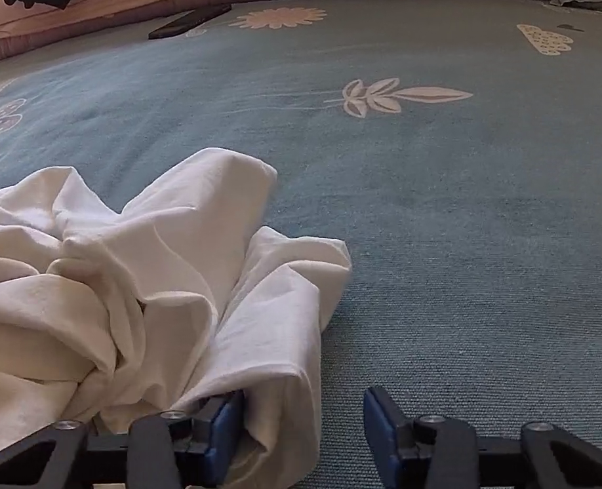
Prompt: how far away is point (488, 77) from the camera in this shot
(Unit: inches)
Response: Around 16.7in.

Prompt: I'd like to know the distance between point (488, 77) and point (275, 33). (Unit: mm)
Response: It's about 317mm.

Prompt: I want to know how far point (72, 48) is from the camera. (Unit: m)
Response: Depth: 0.824m.

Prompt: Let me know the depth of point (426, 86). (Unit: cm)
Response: It's roughly 41.7cm from the lens.

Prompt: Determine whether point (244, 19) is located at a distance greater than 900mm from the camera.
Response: nope

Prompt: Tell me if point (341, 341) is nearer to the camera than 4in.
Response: nope

